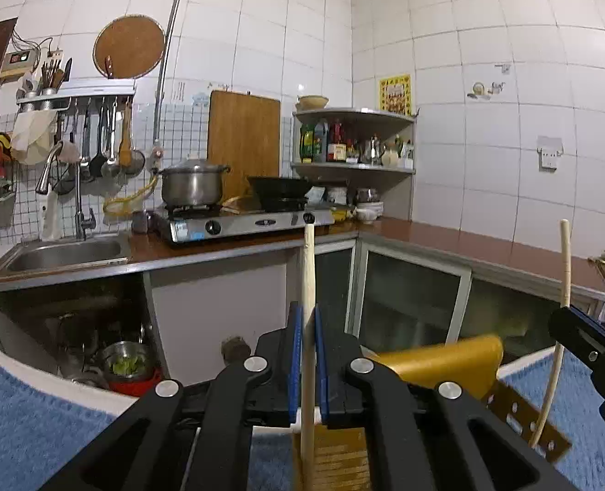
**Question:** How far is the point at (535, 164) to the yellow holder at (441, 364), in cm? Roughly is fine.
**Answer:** 148

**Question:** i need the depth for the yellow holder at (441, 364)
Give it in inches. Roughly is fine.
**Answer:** 5

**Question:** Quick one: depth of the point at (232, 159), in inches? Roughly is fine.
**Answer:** 55

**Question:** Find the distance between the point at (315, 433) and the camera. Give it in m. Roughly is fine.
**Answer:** 0.12

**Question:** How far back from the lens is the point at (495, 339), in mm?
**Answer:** 137

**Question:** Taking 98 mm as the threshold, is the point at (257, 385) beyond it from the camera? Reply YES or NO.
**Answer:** NO

